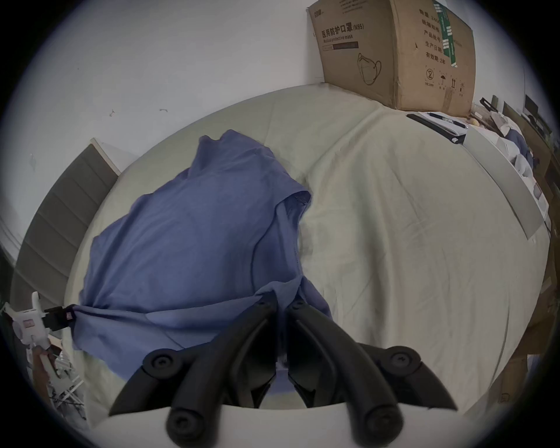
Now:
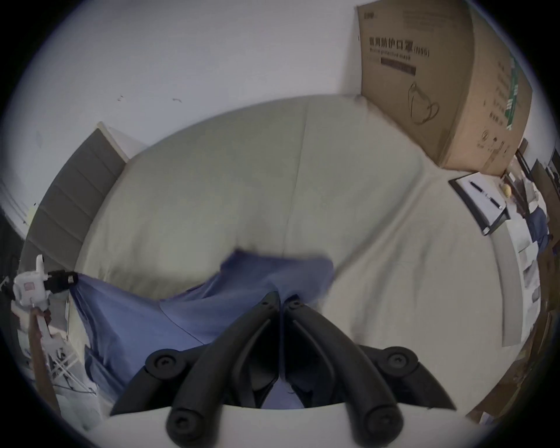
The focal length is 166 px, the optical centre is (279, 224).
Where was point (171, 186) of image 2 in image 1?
[161, 168]
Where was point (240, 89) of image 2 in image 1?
[217, 93]
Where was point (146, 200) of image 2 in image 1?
[138, 185]
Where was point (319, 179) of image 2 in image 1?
[285, 127]
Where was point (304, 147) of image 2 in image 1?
[272, 115]
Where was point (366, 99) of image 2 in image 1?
[328, 84]
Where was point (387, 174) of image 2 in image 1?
[345, 115]
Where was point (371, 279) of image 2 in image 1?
[341, 169]
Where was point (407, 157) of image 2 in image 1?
[363, 106]
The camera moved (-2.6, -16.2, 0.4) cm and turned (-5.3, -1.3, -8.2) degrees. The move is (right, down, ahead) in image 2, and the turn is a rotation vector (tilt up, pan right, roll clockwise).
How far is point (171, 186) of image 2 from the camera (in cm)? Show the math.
In image 1: (161, 168)
Lens distortion: too large to triangulate
Depth by eye ≈ 41.5 cm
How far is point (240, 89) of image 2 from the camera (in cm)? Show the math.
In image 1: (217, 93)
Lens distortion: too large to triangulate
Depth by eye ≈ 60.5 cm
